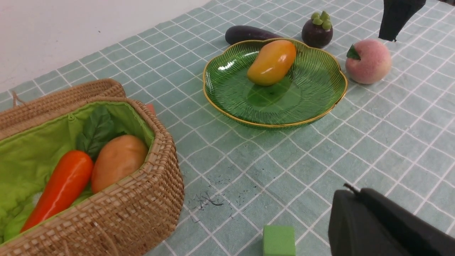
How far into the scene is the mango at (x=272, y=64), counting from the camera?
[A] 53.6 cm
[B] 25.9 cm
[A] 53.6 cm
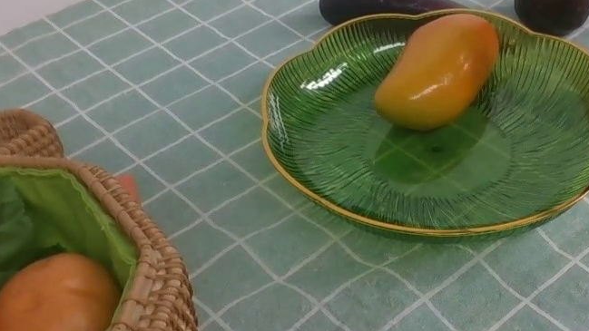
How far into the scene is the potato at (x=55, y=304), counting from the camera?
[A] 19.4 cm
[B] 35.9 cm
[B] 35.9 cm
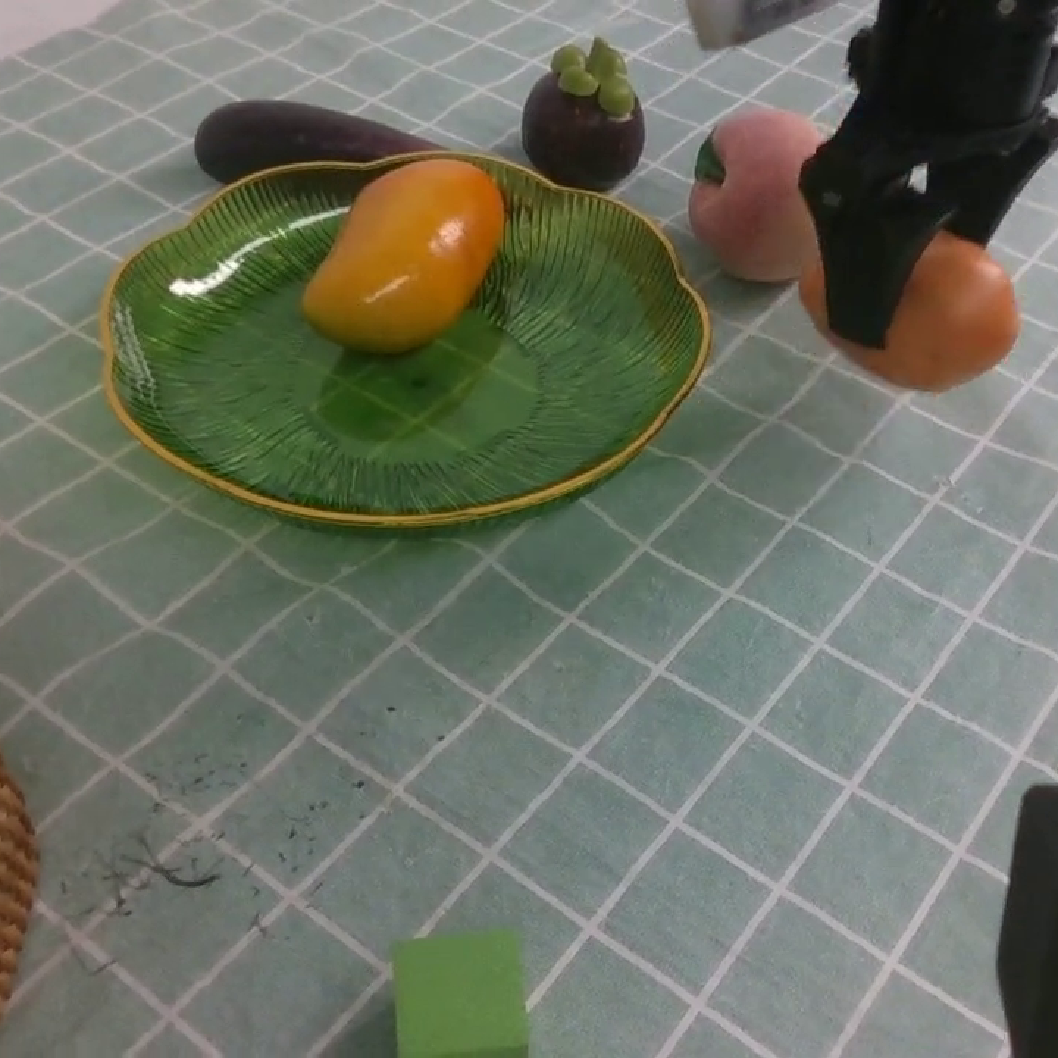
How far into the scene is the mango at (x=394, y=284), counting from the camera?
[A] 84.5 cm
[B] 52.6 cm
[B] 52.6 cm
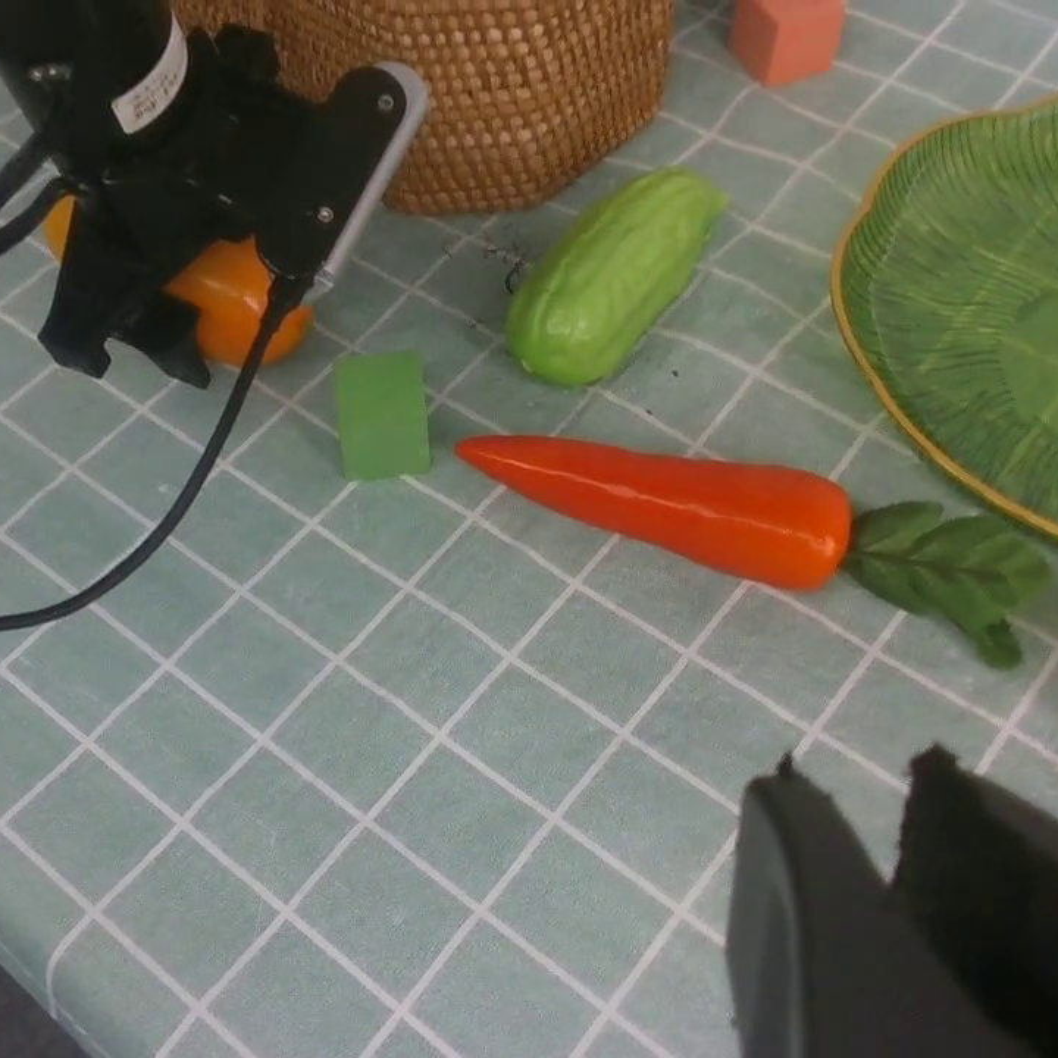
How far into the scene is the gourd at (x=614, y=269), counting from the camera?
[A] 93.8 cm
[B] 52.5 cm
[B] 52.5 cm
